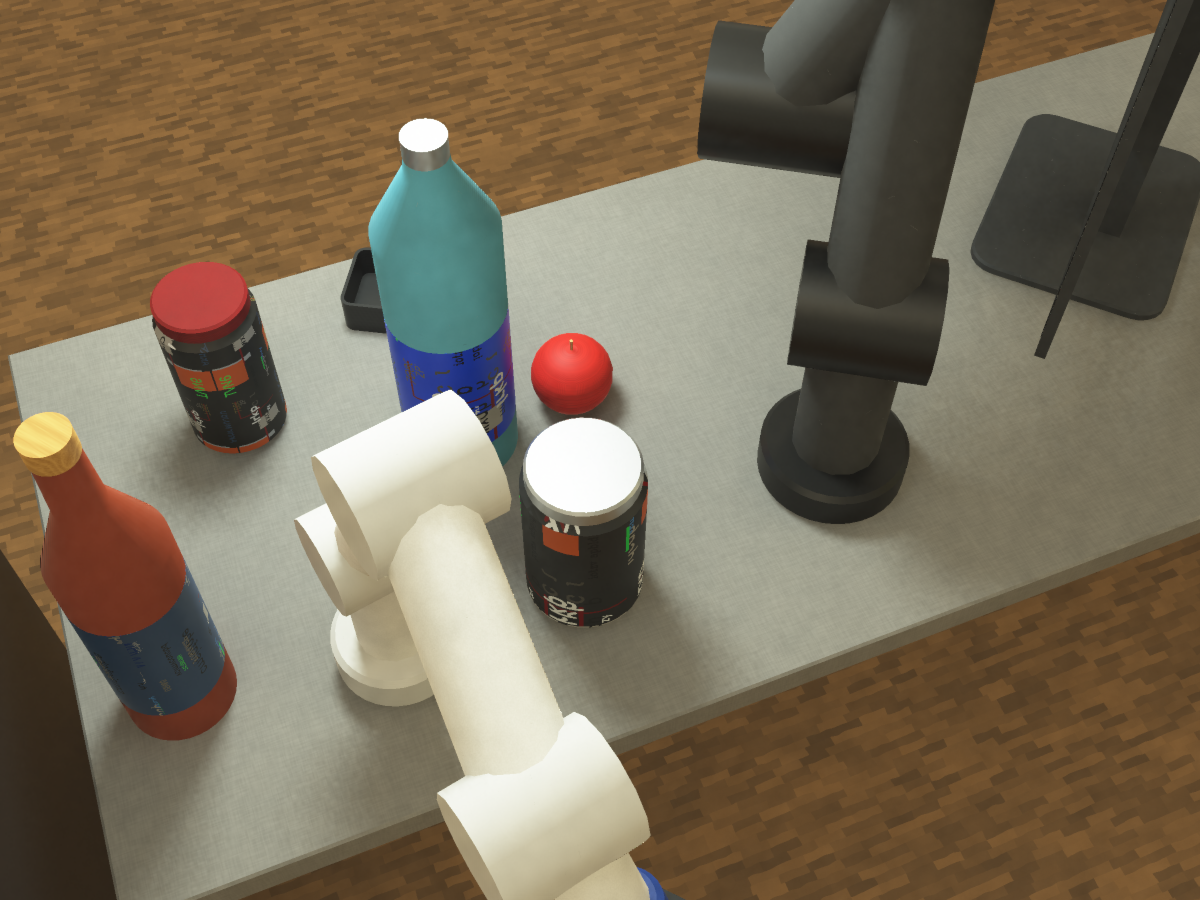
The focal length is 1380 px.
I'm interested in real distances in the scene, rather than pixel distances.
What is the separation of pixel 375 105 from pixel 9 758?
1.38 meters

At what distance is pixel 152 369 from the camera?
1135 mm

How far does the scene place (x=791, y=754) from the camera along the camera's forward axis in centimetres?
158.1

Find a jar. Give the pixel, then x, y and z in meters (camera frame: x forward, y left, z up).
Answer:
(584,521), at (0.882, 0.010, -0.046)

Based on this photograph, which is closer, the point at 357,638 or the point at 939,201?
the point at 939,201

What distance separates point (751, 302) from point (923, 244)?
12.70 inches

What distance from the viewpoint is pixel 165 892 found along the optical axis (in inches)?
34.74

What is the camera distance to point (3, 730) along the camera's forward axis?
3.713 feet

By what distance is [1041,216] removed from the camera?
122.8 centimetres

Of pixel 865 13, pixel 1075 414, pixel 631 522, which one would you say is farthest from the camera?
pixel 1075 414

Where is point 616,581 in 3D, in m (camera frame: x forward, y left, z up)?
(0.949, -0.011, -0.091)

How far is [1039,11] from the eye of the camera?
238.4 cm

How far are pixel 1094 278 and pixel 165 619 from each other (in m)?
0.81

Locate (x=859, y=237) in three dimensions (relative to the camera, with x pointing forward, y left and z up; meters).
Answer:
(0.864, -0.163, 0.133)

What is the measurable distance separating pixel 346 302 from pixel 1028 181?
0.62 m

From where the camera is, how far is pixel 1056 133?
1.29m

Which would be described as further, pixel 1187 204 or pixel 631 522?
pixel 1187 204

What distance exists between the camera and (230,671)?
3.119ft
